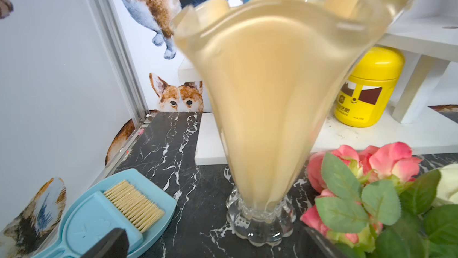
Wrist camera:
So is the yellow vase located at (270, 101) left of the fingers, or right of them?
right
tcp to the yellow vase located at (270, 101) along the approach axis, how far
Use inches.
1.7in
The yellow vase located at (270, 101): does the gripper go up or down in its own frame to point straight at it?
up
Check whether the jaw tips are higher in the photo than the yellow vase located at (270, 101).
no
